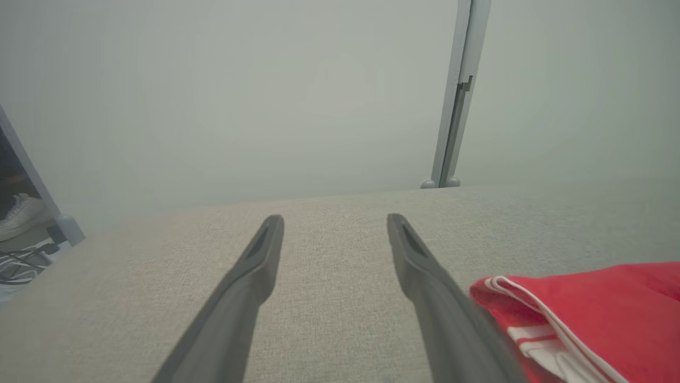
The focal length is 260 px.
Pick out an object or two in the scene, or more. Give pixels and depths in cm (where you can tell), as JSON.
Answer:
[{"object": "white shoe", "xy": [19, 213]}, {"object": "vertical grey post", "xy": [457, 95], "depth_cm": 63.9}]

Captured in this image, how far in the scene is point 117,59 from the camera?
492 mm

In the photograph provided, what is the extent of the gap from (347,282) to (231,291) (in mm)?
180

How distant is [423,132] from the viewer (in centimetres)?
65.9

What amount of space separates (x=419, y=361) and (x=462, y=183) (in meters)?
0.677

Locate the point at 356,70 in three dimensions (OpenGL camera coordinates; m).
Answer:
(0.037, 0.290, -0.568)

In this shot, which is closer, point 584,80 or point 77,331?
point 77,331

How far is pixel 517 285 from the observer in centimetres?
18.8

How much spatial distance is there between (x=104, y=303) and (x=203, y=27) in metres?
0.508

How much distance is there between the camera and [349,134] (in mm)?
636

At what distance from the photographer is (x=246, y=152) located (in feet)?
2.043

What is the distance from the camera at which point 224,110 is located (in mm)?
571

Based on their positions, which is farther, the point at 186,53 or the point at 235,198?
the point at 235,198

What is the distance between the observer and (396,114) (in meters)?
0.627

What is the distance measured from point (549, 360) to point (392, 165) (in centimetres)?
57.4

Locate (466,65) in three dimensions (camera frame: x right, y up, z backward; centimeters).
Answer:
(29.7, 32.3, -59.9)

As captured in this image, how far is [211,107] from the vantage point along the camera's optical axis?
1.847ft
